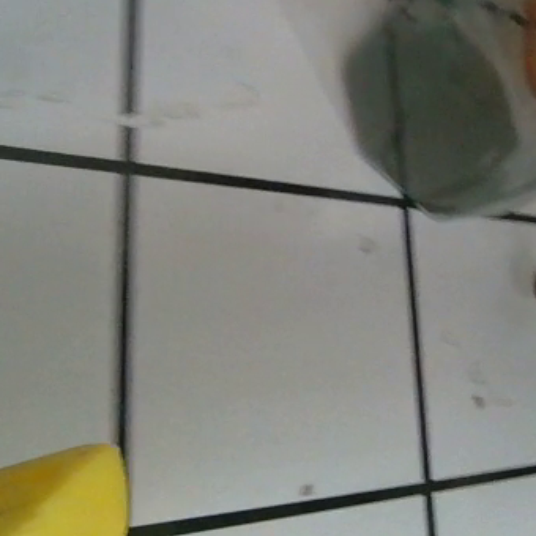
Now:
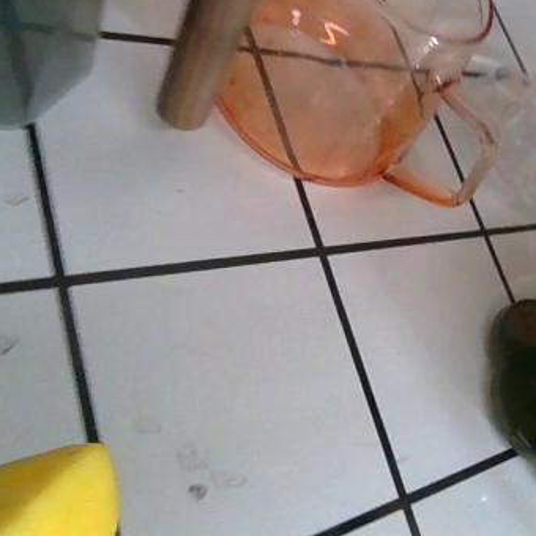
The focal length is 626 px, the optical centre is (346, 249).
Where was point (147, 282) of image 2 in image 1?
[462, 225]
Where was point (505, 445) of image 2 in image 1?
out of view
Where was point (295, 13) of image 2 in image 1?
out of view
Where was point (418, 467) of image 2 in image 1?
out of view
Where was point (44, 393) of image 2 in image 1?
[390, 298]
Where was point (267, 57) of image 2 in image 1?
out of view
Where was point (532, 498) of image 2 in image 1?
out of view
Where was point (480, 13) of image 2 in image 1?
out of view
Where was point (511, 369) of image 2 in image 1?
out of view
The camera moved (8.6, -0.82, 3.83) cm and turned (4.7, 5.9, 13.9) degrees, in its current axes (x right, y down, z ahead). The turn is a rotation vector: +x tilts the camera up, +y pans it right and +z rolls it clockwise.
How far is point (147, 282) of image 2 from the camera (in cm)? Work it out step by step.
Match in image 1: (462, 225)
Lens distortion: small
Corrected for the turn = (462, 225) rotated by (-4.7, -5.9, -13.9) degrees = (394, 257)
Disparity in x = 394 - 147 = 247 px
Pixels from centre = 394 - 346 = 48 px
Depth = (focal length * move right - pixels from centre * move ahead) / disparity = (626 * 8.6 - 48 * 3.83) / 247 = (5383.6 - 183.84) / 247 = 5199.76 / 247 = 21.1 cm
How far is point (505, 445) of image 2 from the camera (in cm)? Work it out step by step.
Match in image 1: out of view, so can't triangulate
Depth by eye ≈ 26.3 cm
